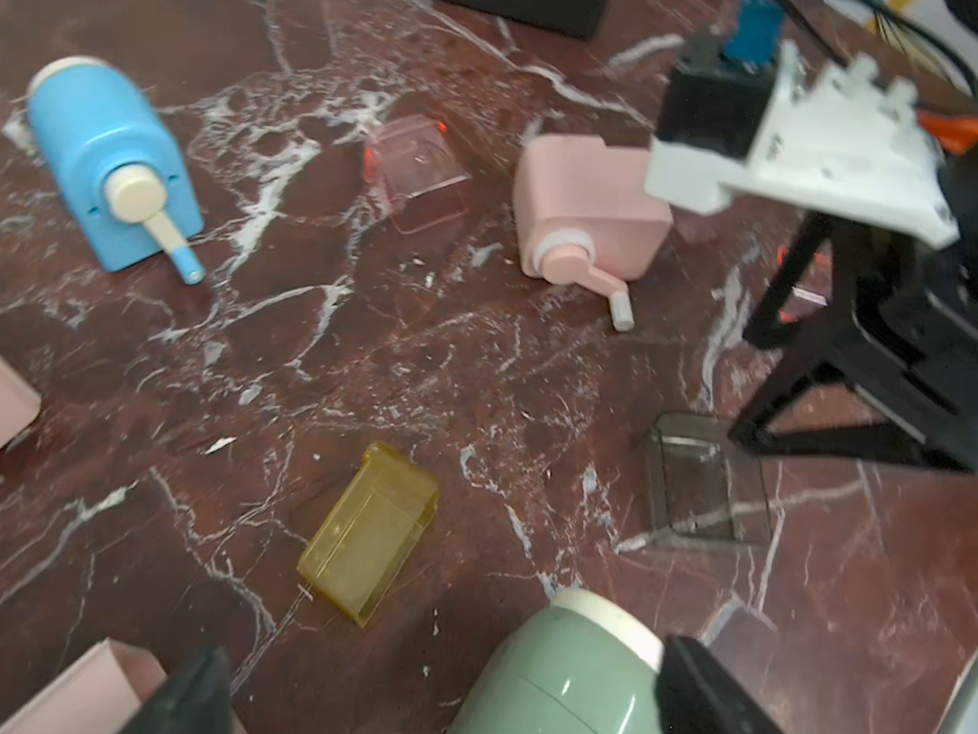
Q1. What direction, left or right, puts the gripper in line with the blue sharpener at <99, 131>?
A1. Left.

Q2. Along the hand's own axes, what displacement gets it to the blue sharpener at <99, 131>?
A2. Left: 6.3 in, up: 1.3 in and forward: 8.8 in.

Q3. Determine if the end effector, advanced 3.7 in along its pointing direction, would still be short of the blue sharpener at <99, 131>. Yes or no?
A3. Yes.

